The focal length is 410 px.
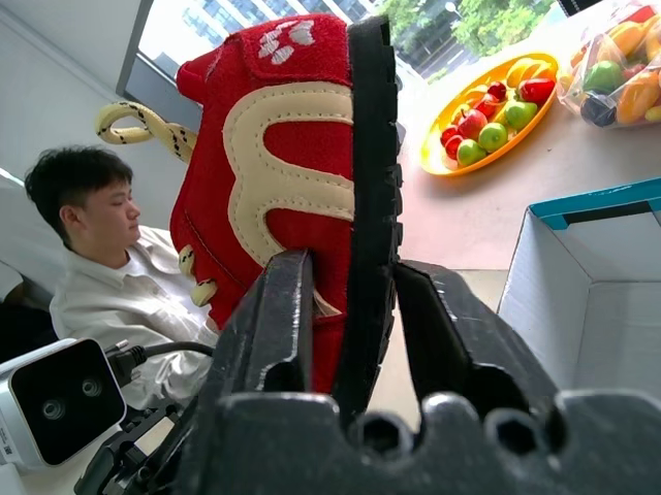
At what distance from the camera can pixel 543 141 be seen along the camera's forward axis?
0.469 metres

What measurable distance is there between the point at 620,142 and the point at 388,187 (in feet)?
1.289

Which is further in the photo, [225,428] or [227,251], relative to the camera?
[227,251]

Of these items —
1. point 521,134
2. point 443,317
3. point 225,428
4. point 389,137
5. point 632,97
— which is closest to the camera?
point 225,428

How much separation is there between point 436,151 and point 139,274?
2.135 feet

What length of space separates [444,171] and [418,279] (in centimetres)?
51.3

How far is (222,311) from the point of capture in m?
0.128

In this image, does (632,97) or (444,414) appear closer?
(444,414)

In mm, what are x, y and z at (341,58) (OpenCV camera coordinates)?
(4, -48, 104)

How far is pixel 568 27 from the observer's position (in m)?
0.588

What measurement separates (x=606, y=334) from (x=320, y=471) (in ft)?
0.968

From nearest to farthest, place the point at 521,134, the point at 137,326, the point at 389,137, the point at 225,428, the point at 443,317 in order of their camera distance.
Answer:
the point at 225,428
the point at 443,317
the point at 389,137
the point at 521,134
the point at 137,326

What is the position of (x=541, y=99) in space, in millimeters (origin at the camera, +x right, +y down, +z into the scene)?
(269, -184, 504)

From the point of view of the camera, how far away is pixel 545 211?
26.4cm

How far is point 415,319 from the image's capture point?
85 mm

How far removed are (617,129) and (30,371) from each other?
49.4 centimetres

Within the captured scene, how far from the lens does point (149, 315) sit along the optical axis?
83.4cm

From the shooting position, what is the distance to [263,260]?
4.47 inches

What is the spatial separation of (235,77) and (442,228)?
438mm

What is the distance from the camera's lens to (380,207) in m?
0.099

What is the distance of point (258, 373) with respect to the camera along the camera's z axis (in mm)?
61

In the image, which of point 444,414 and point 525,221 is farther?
point 525,221

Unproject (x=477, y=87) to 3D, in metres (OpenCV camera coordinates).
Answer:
(0.246, -0.260, 0.658)
